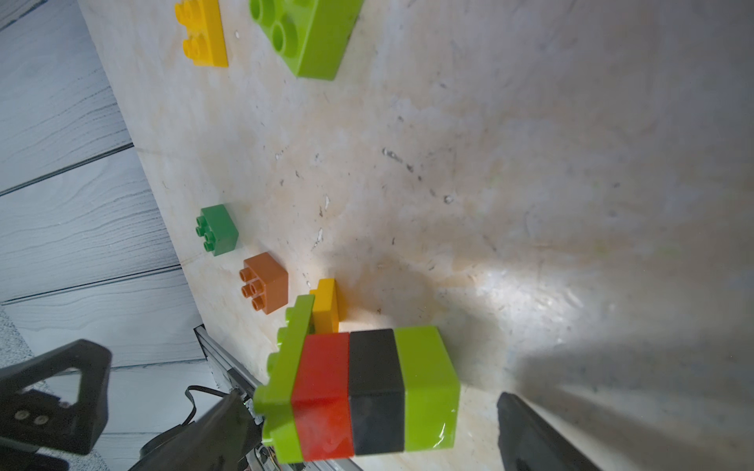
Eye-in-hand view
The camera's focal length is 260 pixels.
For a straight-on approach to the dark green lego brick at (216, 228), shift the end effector 5.5 inches left and 0.0 inches up.
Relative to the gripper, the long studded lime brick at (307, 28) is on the left.
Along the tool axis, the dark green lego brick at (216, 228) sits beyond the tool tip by 6.0 inches.
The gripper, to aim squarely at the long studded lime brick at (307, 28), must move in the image up.
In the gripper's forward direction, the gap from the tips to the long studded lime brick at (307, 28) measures 1.7 inches.
